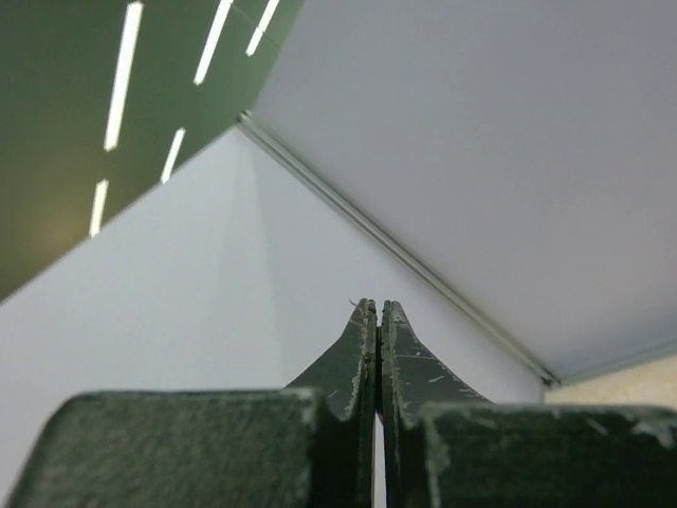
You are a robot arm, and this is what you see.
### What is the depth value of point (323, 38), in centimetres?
roughly 81.1 centimetres

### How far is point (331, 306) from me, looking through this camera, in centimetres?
roughly 90.7 centimetres

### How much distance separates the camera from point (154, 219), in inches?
roughly 32.1 inches

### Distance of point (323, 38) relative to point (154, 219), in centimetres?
roughly 43.1 centimetres

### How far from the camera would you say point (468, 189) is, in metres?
roughly 0.871 metres

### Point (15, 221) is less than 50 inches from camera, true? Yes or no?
no

